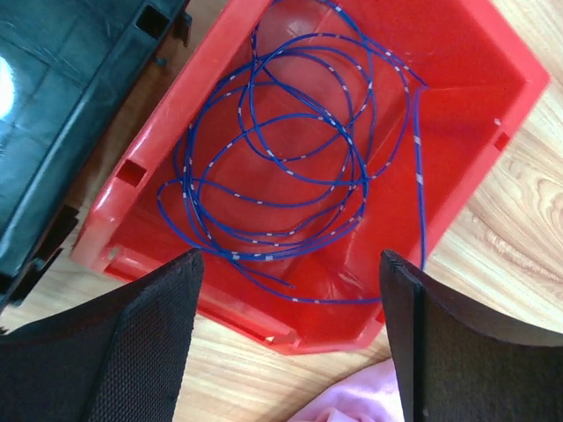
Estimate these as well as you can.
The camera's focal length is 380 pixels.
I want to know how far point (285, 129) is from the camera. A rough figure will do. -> It's about 21 centimeters away.
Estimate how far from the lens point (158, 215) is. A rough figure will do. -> It's about 20 centimeters away.
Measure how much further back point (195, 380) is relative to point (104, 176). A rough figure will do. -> Just about 4 centimeters.
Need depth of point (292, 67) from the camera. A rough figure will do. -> The camera is 20 centimeters from point (292, 67).
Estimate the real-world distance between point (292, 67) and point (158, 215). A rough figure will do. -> About 10 centimeters apart.
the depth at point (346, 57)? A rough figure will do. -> It's 20 centimeters away.
